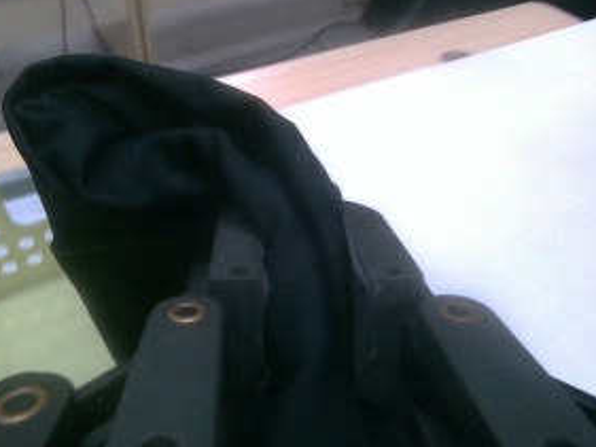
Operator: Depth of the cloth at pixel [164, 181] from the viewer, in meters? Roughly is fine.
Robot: 0.11
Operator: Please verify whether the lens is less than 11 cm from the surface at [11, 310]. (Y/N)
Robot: N
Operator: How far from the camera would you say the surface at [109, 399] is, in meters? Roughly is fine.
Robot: 0.06
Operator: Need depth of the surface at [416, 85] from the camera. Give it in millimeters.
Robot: 486
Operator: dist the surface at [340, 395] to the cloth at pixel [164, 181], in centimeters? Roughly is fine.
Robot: 6
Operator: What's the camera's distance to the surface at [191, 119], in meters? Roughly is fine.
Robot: 0.11
